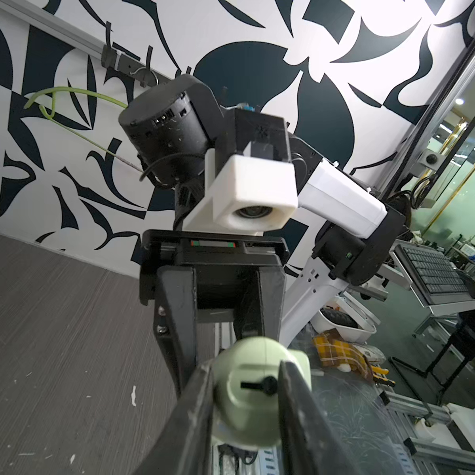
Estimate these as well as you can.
The distance separating the flashlight near (249,415) from the fingertips is 0.011 meters.
